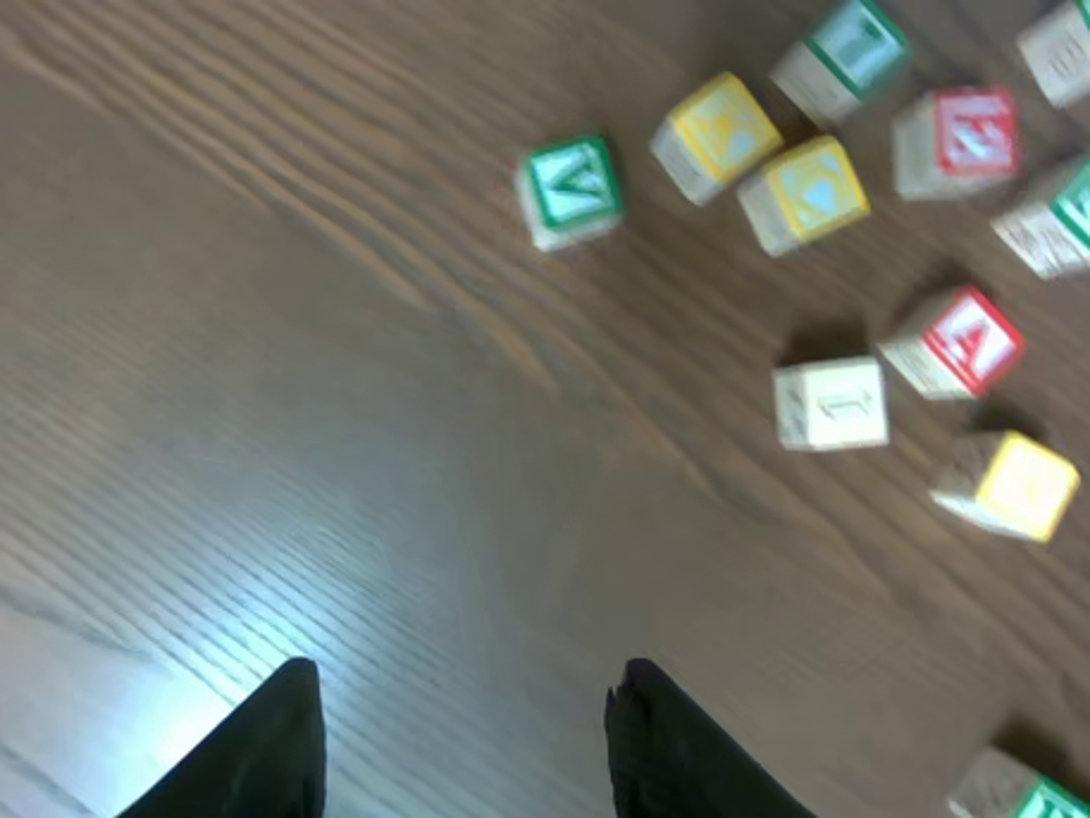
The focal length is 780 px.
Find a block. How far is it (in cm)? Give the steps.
Location: (719, 134)
Edges: (685, 103), (740, 175)
Apparent size = sqrt((740 - 685)^2 + (175 - 103)^2) = 91 px
Physical size ≈ 3.4 cm
Distance from the camera = focal length * physical size / apparent size = 780 * 3.4 / 91 = 29.1 cm
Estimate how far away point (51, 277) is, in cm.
31.5
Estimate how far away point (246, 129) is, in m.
0.315
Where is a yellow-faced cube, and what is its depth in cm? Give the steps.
Location: (802, 199)
Edges: (784, 156), (819, 235)
Apparent size = sqrt((819 - 784)^2 + (235 - 156)^2) = 86 px
Physical size ≈ 3.2 cm
Distance from the camera = focal length * physical size / apparent size = 780 * 3.2 / 86 = 29.0 cm
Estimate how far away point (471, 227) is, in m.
0.316
